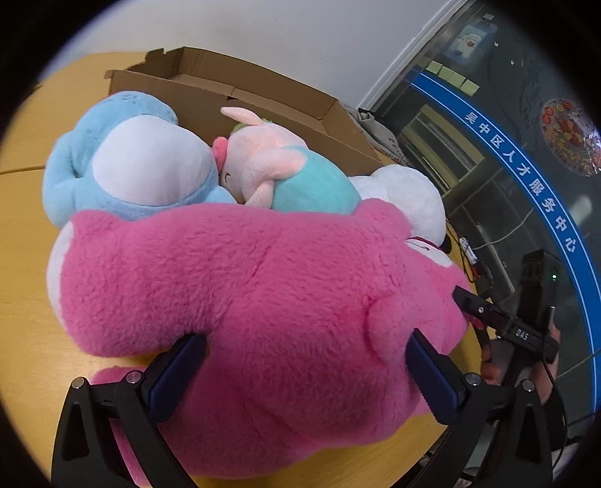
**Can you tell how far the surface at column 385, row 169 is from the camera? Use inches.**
Approximately 12.2 in.

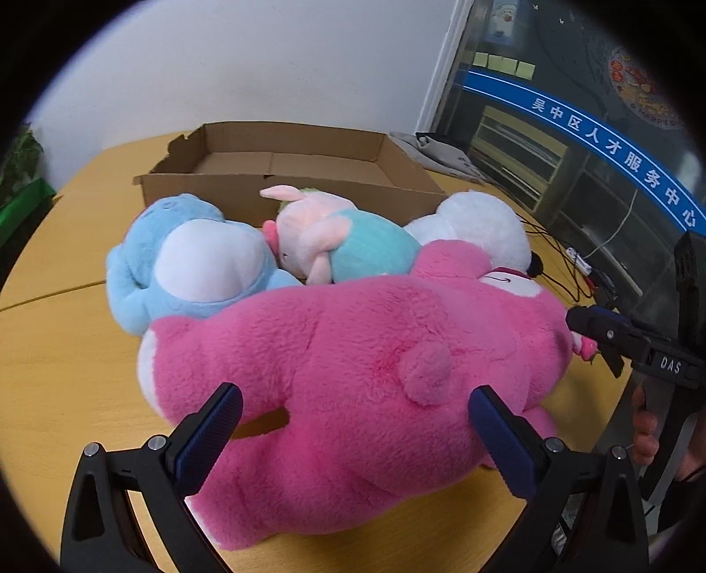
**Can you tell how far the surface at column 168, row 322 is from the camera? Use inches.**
Approximately 5.6 in.

